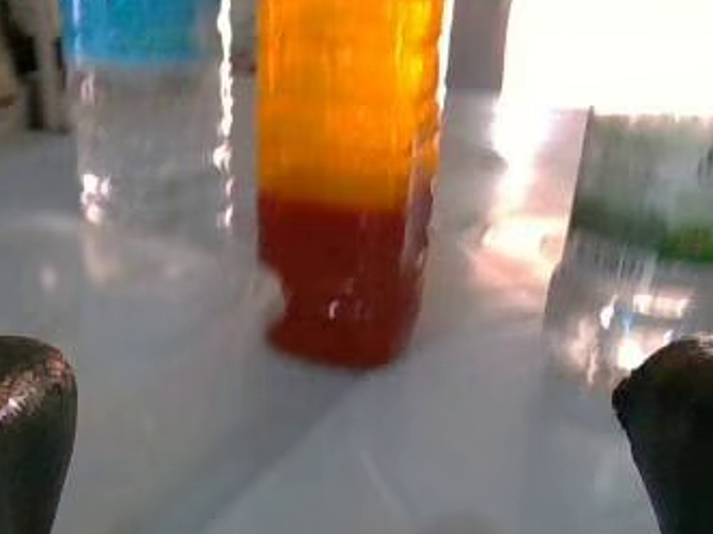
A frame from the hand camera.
Which of the two, the spot at (173, 494) or the spot at (414, 20), is further from the camera? Answer in a sentence.
Of the spot at (173, 494) and the spot at (414, 20), the camera is farther from the spot at (414, 20).
What's the as-the-crow-flies distance from the spot at (414, 20) to the spot at (703, 63)? Answer in a sentence.
Measured point to point, the spot at (414, 20) and the spot at (703, 63) are 8.4cm apart.
Tell me how far into the scene the spot at (496, 423) sits, measured from the camera. Answer in a sentence.
The range from the camera to the spot at (496, 423) is 27.1cm.
what's the real distance the spot at (614, 11) to the spot at (694, 93)
Answer in a sentence.
From the spot at (614, 11) to the spot at (694, 93) it is 3.6cm.
The spot at (496, 423) and the spot at (470, 317): distance? Answer in a sentence.
The estimated distance from the spot at (470, 317) to the spot at (496, 423) is 8.1cm.
Can you see whether the spot at (470, 317) or the spot at (614, 11) is farther from the camera? Answer in a sentence.
Comparing how far the spot at (470, 317) and the spot at (614, 11) are from the camera, the farther is the spot at (470, 317).
What's the distance from my viewpoint to the spot at (694, 93)? Answer in a sentence.
The spot at (694, 93) is at a depth of 26.5cm.
